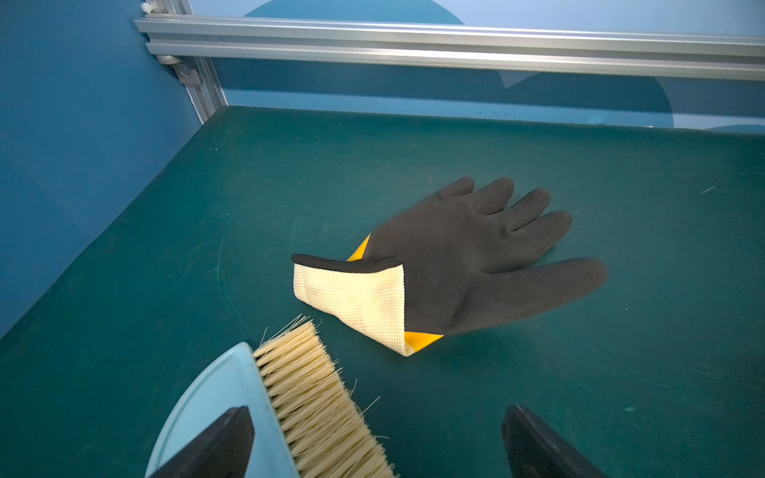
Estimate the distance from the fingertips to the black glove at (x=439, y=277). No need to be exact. Estimated at 11 cm.
